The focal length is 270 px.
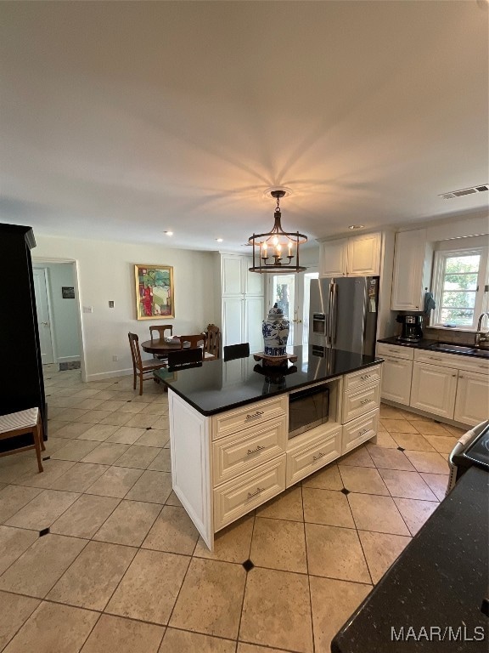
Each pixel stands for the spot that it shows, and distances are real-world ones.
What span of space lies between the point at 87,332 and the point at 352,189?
4.55 metres

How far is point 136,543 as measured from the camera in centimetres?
169

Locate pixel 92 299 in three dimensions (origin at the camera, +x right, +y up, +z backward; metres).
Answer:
(-2.64, 0.46, -4.63)

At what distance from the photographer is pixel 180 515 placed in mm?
1898

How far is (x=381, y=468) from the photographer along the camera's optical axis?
7.90 ft

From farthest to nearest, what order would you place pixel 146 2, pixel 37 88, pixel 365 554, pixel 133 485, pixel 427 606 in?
1. pixel 133 485
2. pixel 365 554
3. pixel 37 88
4. pixel 146 2
5. pixel 427 606

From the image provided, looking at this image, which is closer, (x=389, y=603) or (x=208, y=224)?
(x=389, y=603)

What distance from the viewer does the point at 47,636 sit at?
4.04ft

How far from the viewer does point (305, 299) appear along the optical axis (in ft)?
18.0

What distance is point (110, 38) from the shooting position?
0.93 m

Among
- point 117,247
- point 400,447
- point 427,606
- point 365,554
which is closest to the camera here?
point 427,606

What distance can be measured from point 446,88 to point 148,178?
1849mm

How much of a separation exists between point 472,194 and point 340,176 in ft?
4.58

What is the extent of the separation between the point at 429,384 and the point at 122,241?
502 centimetres

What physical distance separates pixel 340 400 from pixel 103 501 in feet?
6.64

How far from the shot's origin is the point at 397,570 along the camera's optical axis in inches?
25.1

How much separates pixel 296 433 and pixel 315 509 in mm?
541

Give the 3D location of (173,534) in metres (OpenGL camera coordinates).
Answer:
(-0.46, -1.36, -1.75)

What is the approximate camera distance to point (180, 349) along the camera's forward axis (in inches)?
167

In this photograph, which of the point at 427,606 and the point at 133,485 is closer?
the point at 427,606

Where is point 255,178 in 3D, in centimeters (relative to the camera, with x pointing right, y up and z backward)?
(8, 113, -204)

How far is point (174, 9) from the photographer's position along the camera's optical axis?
84 cm

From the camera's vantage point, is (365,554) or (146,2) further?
(365,554)
